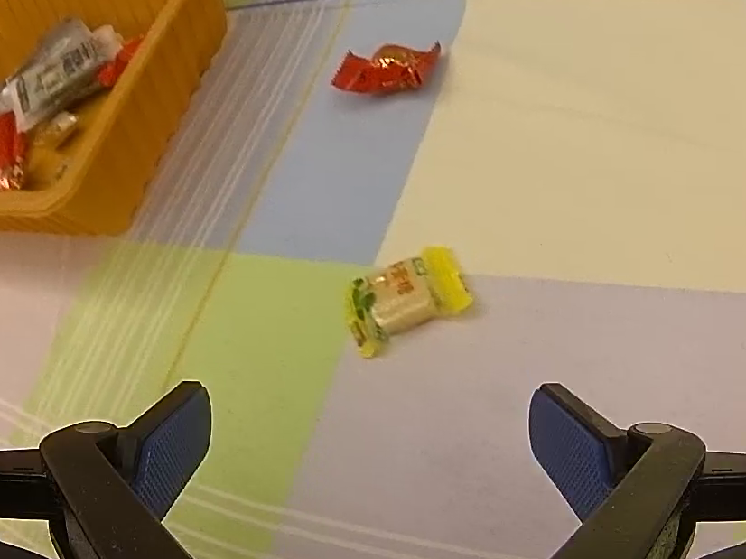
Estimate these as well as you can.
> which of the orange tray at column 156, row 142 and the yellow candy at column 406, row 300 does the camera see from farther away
The orange tray.
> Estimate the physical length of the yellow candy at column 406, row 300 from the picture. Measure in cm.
About 4.7 cm.
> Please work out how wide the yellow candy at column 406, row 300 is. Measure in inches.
About 1.0 in.
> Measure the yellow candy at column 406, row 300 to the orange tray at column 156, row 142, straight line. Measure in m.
About 0.174 m.
